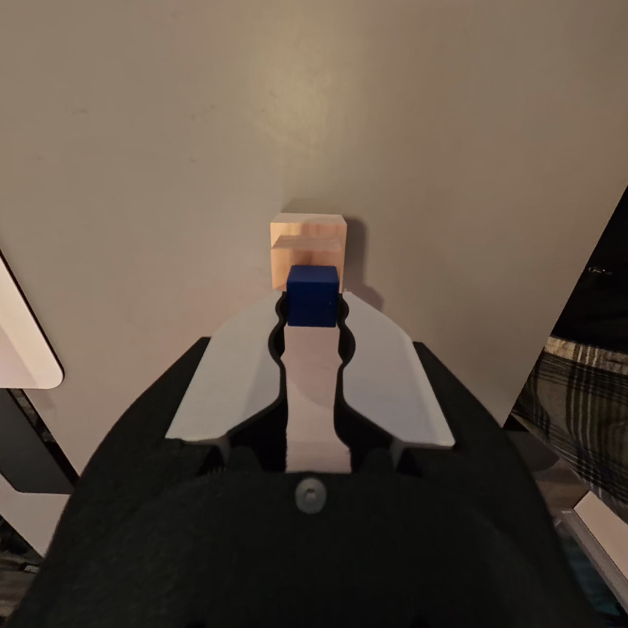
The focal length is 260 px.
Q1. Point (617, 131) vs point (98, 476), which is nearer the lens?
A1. point (98, 476)

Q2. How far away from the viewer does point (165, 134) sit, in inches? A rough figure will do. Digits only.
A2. 8

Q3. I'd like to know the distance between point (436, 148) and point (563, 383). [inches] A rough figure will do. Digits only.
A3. 12

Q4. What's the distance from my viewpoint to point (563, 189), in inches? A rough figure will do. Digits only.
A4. 8

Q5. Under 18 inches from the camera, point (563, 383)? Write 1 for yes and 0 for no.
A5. 1

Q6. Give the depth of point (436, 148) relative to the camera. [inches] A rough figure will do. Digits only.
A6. 8

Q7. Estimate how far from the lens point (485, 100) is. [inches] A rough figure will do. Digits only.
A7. 7

